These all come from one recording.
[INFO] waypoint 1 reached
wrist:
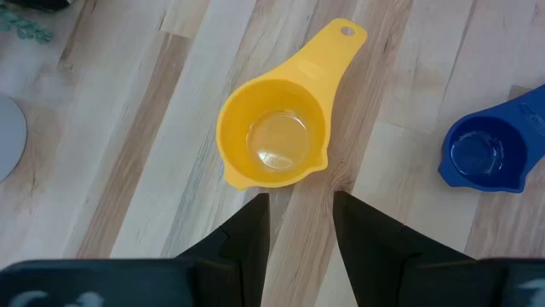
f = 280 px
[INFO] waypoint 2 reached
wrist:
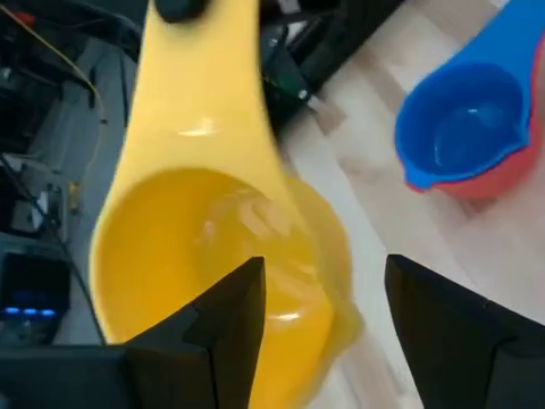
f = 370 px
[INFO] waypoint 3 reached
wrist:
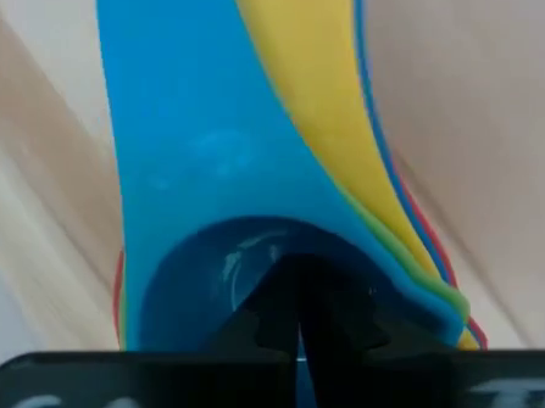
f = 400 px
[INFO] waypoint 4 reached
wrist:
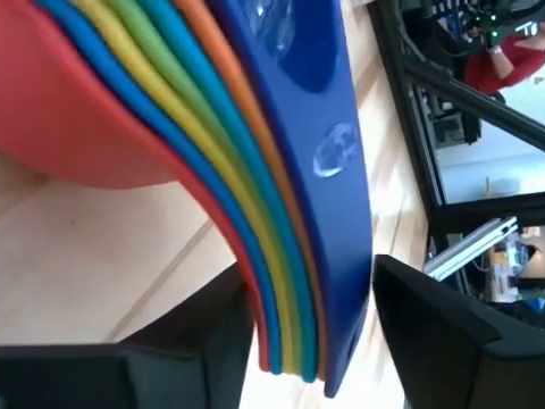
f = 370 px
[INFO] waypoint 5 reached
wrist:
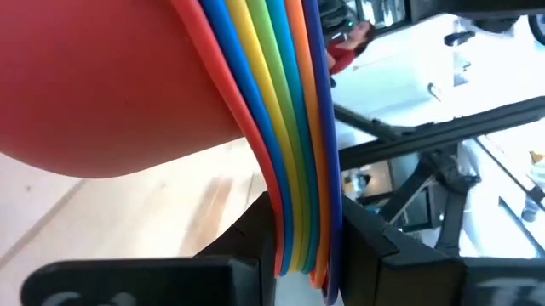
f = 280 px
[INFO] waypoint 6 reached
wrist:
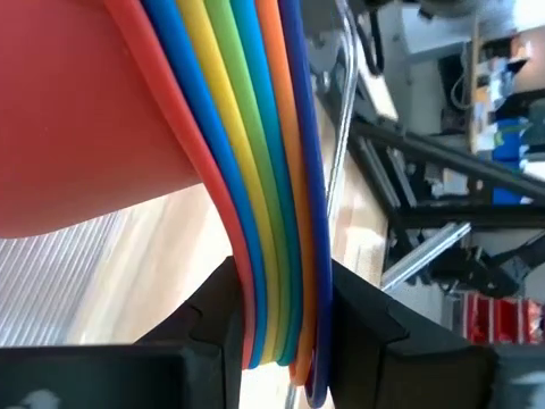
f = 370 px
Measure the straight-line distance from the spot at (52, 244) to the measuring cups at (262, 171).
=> 11.9 cm
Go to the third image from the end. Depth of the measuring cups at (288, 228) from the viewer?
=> 6.9 cm
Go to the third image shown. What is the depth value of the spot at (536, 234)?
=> 13.3 cm
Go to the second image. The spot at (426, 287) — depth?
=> 8.0 cm
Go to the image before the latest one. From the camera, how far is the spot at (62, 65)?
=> 6.4 cm
